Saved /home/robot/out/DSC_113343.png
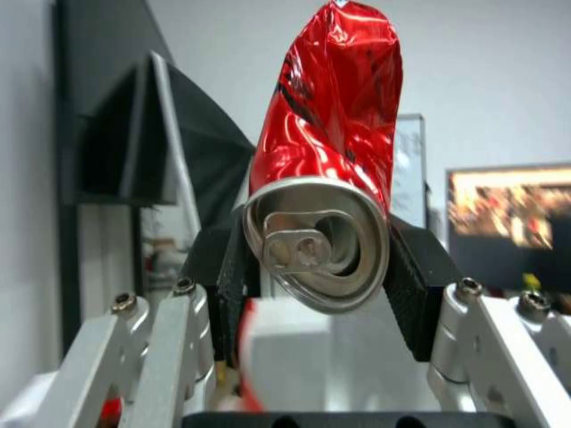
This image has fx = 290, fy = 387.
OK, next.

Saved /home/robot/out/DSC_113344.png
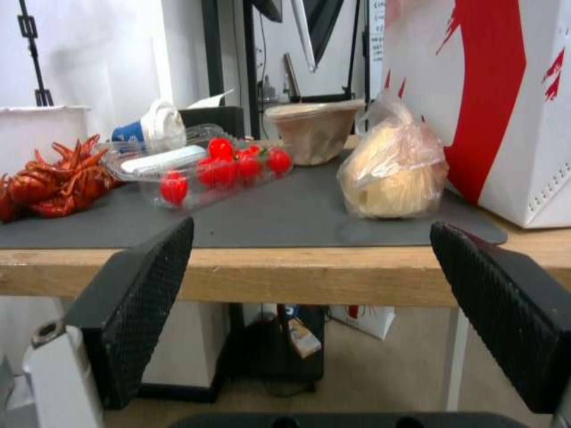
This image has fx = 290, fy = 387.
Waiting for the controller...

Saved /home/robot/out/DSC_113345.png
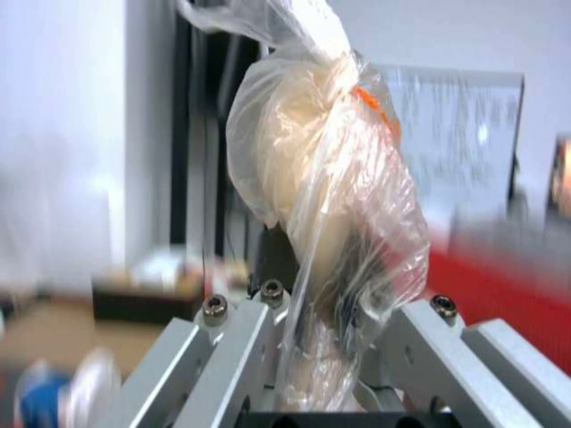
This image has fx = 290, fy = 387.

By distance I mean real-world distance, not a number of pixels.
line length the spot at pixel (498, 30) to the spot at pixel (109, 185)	292.4 cm
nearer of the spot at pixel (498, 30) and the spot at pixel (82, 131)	the spot at pixel (82, 131)
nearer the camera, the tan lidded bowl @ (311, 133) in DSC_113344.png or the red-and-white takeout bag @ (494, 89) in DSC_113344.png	the red-and-white takeout bag
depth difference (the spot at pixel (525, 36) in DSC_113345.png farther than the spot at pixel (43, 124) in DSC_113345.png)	161.2 cm
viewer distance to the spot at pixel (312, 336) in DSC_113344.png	125.4 cm
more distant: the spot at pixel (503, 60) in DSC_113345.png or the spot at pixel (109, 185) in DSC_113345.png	the spot at pixel (503, 60) in DSC_113345.png
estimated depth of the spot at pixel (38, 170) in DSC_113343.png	73.7 cm
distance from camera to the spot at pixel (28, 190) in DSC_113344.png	30.2 cm
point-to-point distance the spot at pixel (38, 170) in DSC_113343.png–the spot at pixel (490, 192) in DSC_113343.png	147.8 cm
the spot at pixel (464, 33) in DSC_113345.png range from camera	236.0 cm
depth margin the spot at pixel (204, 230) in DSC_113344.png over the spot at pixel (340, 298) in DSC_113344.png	6.1 cm
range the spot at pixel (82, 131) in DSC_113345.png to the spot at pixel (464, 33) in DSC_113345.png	275.3 cm
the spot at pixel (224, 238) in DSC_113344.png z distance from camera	24.0 cm
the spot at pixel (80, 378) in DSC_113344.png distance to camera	6.1 cm
